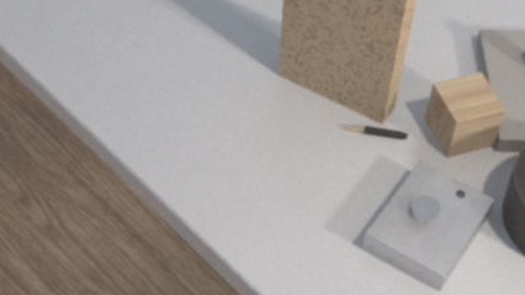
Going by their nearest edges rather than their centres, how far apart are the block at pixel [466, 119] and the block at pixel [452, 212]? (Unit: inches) 1.4
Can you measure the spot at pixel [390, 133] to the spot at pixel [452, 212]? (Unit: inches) 4.5
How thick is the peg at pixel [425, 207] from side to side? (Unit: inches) 1.0
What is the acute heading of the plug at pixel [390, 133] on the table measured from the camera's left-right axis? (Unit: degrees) 10
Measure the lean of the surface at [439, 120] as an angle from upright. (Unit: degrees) 0
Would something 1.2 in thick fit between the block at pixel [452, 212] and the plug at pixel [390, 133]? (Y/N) Y
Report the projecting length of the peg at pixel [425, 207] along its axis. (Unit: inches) 0.3
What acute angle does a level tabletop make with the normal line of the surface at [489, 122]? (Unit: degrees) 0
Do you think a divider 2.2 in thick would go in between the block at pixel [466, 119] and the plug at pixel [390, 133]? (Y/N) N
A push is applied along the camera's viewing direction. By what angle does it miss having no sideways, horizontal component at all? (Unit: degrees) 40
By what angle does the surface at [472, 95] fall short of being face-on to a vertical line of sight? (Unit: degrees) 0
